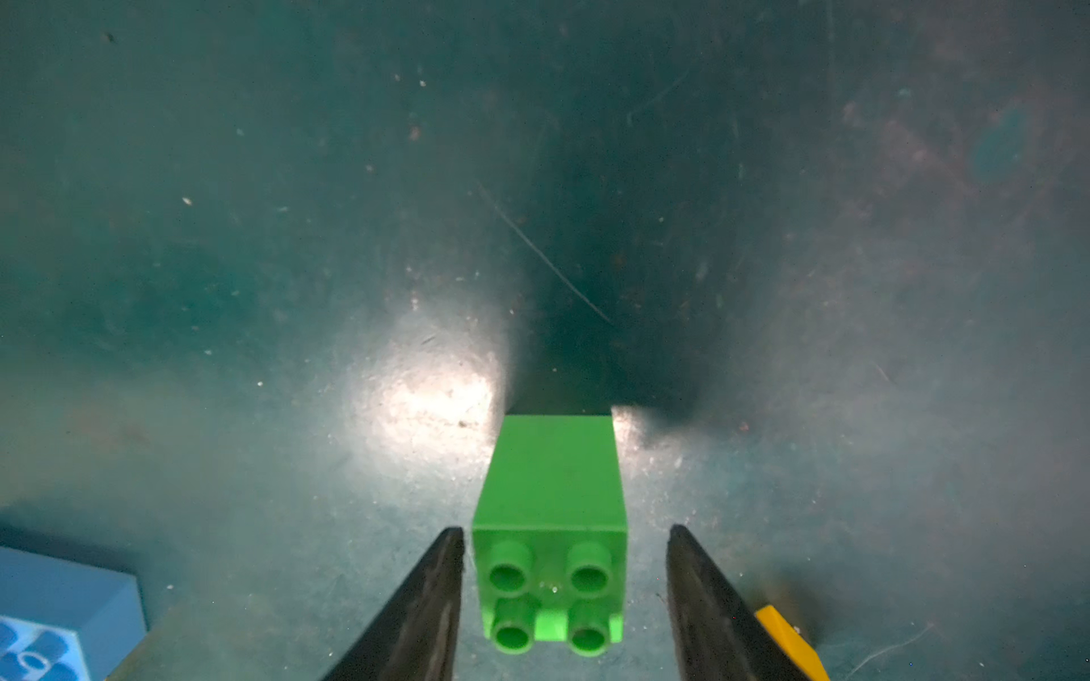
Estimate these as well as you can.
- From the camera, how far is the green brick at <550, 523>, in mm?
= 78
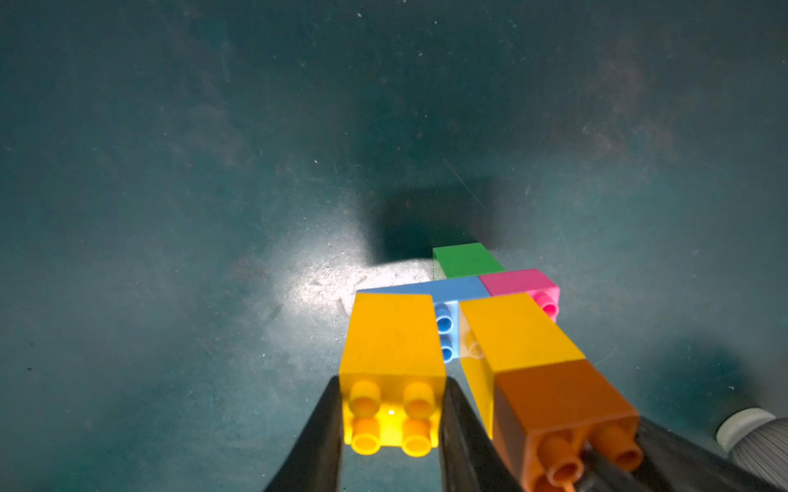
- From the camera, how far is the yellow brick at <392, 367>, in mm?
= 83
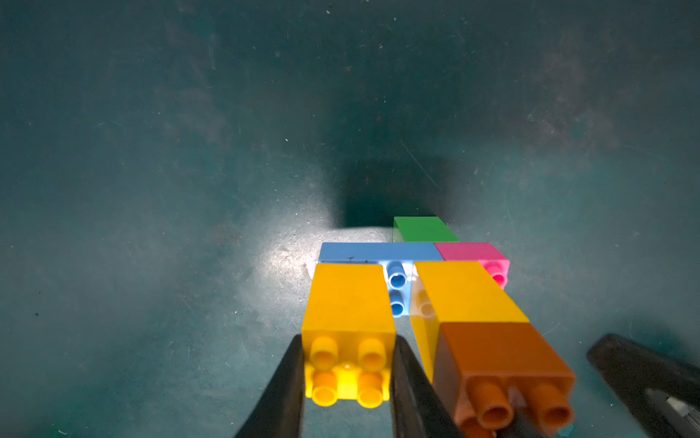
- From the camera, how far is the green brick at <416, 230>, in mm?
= 150
